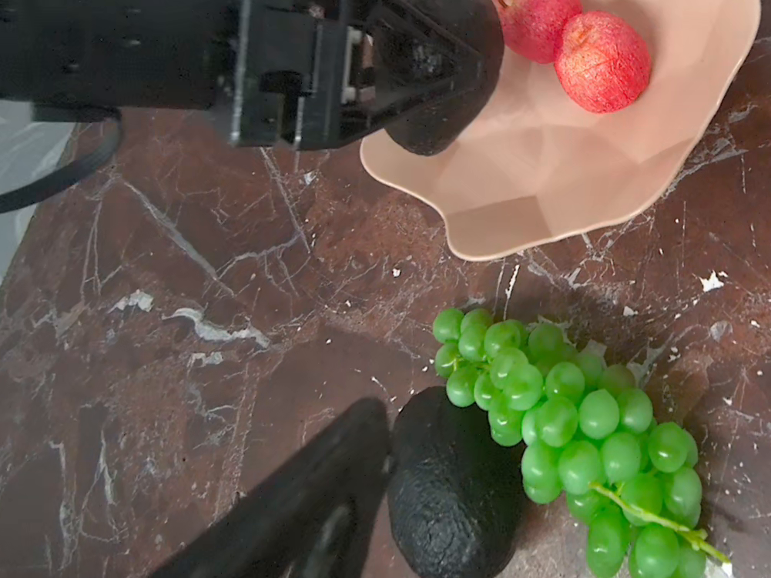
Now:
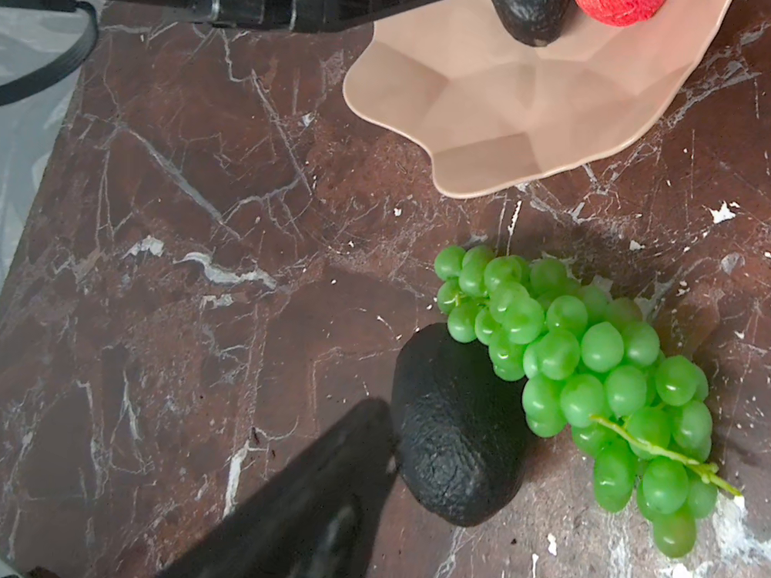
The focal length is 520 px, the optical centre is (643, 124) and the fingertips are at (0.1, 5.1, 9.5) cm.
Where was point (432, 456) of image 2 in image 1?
[429, 523]
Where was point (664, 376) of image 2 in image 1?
[656, 443]
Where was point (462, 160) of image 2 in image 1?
[475, 222]
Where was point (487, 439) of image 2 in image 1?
[483, 505]
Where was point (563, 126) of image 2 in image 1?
[571, 191]
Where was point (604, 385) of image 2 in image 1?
[600, 452]
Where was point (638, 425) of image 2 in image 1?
[631, 492]
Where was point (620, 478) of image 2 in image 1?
[613, 545]
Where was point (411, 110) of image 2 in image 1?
[425, 171]
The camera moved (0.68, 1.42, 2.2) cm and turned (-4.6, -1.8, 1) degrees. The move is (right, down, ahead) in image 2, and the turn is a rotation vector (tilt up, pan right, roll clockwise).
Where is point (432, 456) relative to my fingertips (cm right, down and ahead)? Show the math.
In image 1: (429, 523)
Lens distortion: small
With the camera's turn undone = (429, 523) rotated by (4.6, 1.8, -1) degrees = (465, 460)
Disparity in x = 465 - 432 = 33 px
Pixels from centre = 465 - 643 = -178 px
Depth = (focal length * move right - pixels from centre * move ahead) / disparity = (520 * 0.68 - (-178) * 2.2) / 33 = (353.6 - (-391.6)) / 33 = 745.2 / 33 = 22.6 cm
Right of the camera: about -9.2 cm
Down from the camera: about 13.5 cm
From the fingertips = (right, down, depth) - fingertips = (-9.2, 13.5, 22.6) - (0.1, 5.1, 9.5) = (-9.3, 8.4, 13.1) cm
If I closed now, would that point be between the fingertips? no
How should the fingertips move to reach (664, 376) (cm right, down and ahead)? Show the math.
In image 1: (656, 443)
Lens distortion: small
With the camera's turn undone = (656, 443) rotated by (4.6, 1.8, -1) degrees = (676, 388)
Disparity in x = 676 - 664 = 12 px
Pixels from centre = 676 - 643 = 33 px
Depth = (focal length * move right - pixels from centre * move ahead) / disparity = (520 * 0.68 - 33 * 2.2) / 12 = (353.6 - 72.6) / 12 = 281 / 12 = 23.4 cm
Right of the camera: about 0.9 cm
Down from the camera: about 10.6 cm
From the fingertips = (right, down, depth) - fingertips = (0.9, 10.6, 23.4) - (0.1, 5.1, 9.5) = (0.8, 5.5, 13.9) cm
If I closed now, would that point be between the fingertips? no
